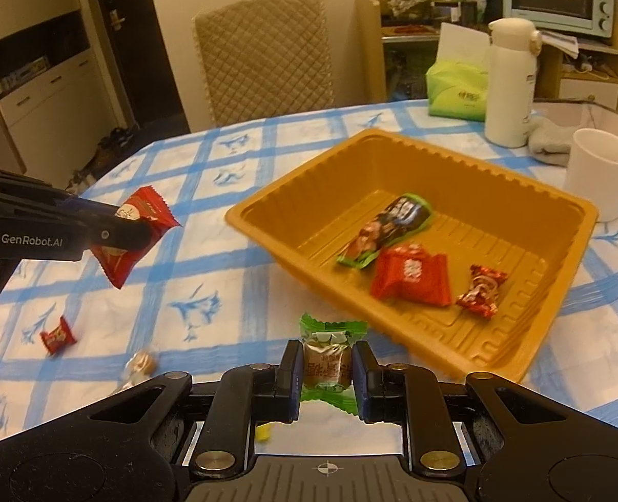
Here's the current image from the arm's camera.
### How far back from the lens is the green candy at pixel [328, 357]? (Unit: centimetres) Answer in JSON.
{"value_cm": 13.3}

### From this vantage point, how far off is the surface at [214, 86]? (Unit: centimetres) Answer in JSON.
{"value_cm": 117.5}

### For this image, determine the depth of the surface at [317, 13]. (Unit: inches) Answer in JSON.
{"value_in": 41.4}

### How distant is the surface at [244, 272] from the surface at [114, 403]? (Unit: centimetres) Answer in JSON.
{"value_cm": 30.7}

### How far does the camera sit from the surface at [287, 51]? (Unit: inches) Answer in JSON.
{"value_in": 44.3}

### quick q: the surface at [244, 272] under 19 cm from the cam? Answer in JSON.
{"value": false}

